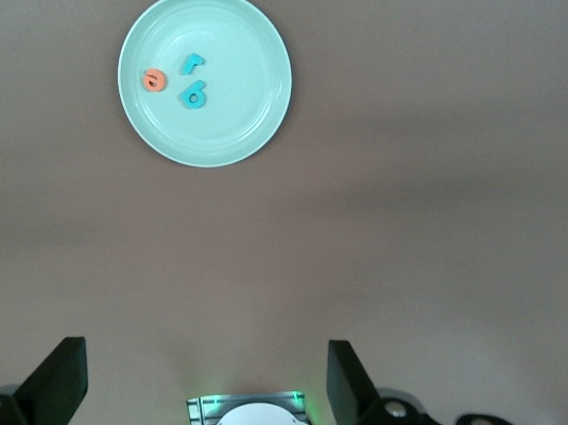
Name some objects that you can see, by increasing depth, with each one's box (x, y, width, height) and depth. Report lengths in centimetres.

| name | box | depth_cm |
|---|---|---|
| blue plastic letter | [182, 53, 22, 22] | 47.5 |
| blue plastic letter | [180, 81, 26, 28] | 49.6 |

